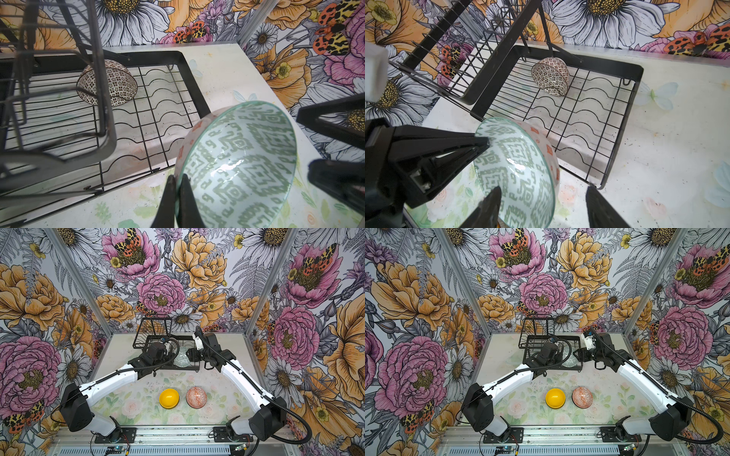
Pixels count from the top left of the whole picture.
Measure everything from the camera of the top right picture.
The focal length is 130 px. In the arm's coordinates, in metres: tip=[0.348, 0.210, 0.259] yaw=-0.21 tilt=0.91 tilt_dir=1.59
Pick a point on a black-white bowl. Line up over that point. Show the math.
Black-white bowl: pixel (550, 76)
Going straight down, the gripper lands at: (549, 191)
Error right in the picture ≈ -0.025 m
Error up in the picture ≈ 0.252 m
Picture right, in the arm's axes = (cos(yaw), sin(yaw)) = (cos(-0.21), sin(-0.21)) = (0.978, -0.208)
Picture up, in the arm's axes = (-sin(yaw), cos(yaw)) = (0.208, 0.978)
Move = error right · picture right + error up · picture up = -0.025 · (0.978, -0.208) + 0.252 · (0.208, 0.978) = (0.028, 0.252) m
Target = tip + move = (0.348, 0.210) + (0.028, 0.252) = (0.376, 0.462) m
Length of the move = √(0.028² + 0.252²) = 0.254 m
Lined up already (within 0.02 m)? 0.254 ≥ 0.02, so no
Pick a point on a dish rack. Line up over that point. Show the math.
Dish rack: pixel (639, 72)
Going straight down, the gripper lands at: (549, 191)
Error right in the picture ≈ 0.187 m
Error up in the picture ≈ 0.228 m
Picture right, in the arm's axes = (cos(yaw), sin(yaw)) = (cos(-0.21), sin(-0.21)) = (0.978, -0.208)
Picture up, in the arm's axes = (-sin(yaw), cos(yaw)) = (0.208, 0.978)
Move = error right · picture right + error up · picture up = 0.187 · (0.978, -0.208) + 0.228 · (0.208, 0.978) = (0.230, 0.184) m
Target = tip + move = (0.348, 0.210) + (0.230, 0.184) = (0.578, 0.394) m
Length of the move = √(0.230² + 0.184²) = 0.295 m
Lined up already (within 0.02 m)? 0.295 ≥ 0.02, so no
